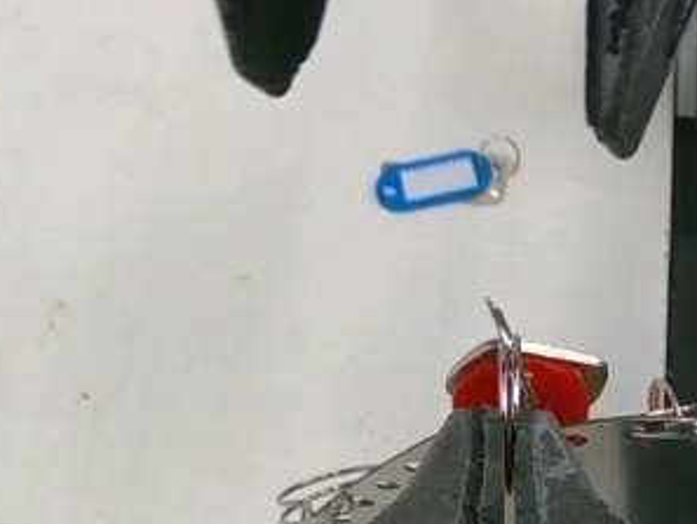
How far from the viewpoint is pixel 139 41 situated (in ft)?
1.610

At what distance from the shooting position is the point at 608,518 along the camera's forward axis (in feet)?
0.314

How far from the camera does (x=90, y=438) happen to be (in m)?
0.386

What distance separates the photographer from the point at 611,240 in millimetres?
402

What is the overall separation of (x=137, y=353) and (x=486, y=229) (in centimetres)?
14.3

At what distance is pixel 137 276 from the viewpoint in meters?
0.421

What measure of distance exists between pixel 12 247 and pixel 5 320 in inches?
1.32

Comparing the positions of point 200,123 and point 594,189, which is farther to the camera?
point 200,123

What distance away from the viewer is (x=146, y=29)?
494 millimetres

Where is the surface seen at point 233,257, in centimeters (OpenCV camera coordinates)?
(-4.4, -0.1, 42.1)

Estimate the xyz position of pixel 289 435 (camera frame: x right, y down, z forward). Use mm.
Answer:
(-20, 63, 376)

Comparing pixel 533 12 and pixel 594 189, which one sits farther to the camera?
pixel 533 12

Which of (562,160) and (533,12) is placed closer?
(562,160)

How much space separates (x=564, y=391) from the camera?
158mm

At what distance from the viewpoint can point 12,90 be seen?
483 mm

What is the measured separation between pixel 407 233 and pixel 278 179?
61 mm

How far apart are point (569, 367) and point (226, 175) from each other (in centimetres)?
30.1

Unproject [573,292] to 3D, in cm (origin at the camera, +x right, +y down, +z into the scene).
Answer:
(8.8, 1.2, 39.2)

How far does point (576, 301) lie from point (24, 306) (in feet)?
0.702

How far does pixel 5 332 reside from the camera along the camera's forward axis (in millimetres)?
415

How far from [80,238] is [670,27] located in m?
0.342
